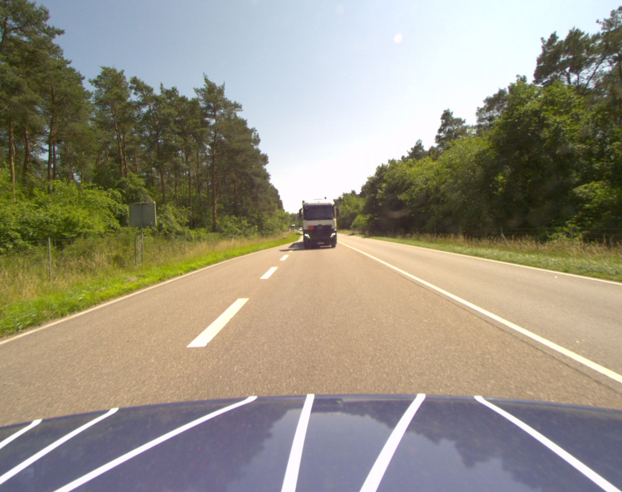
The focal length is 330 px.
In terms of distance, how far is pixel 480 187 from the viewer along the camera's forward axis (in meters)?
27.6

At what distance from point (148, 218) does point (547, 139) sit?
25829 millimetres

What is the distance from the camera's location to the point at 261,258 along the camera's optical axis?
1866cm

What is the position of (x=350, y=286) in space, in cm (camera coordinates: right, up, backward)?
(110, -110, -908)

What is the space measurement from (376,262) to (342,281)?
465 cm

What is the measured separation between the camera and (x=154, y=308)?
7.56 m

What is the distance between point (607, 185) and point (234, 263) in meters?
21.5

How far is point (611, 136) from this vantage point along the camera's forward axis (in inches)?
988

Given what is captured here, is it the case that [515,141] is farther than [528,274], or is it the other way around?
[515,141]

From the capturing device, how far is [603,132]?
2320 centimetres

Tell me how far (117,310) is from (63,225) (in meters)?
19.9

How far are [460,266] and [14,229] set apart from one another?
23.6m

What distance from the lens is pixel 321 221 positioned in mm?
25369

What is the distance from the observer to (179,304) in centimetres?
777

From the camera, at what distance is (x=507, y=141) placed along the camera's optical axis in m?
25.7

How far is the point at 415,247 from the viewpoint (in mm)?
21803

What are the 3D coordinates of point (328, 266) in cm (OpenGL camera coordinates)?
(72, -82, -1362)

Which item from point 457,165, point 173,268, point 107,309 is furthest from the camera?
point 457,165

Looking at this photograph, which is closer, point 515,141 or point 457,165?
point 515,141

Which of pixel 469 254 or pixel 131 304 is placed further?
pixel 469 254

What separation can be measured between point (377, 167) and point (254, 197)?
75.2 feet

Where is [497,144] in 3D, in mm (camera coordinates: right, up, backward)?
(14997, 8181, -25956)

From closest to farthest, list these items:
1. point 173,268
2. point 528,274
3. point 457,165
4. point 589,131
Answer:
point 528,274 → point 173,268 → point 589,131 → point 457,165
